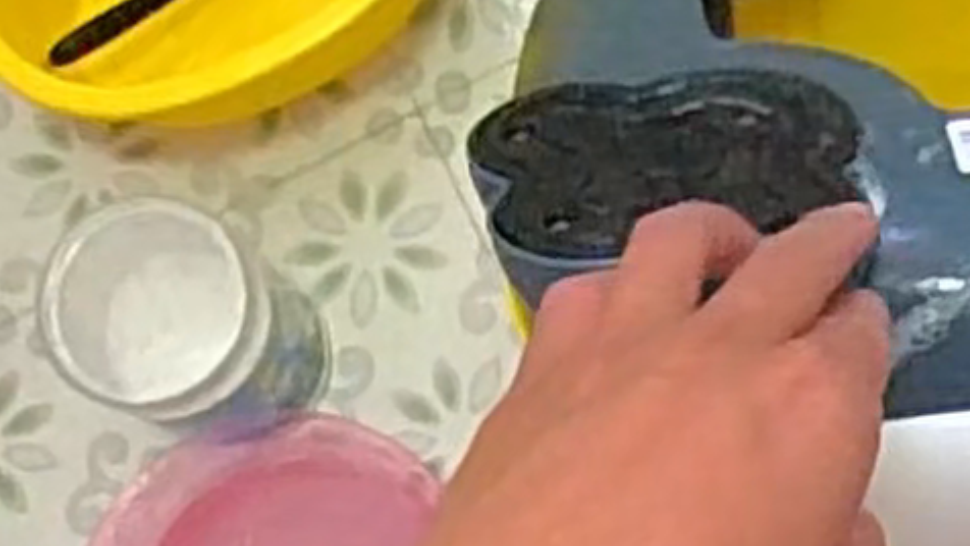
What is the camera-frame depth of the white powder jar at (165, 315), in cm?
66.0
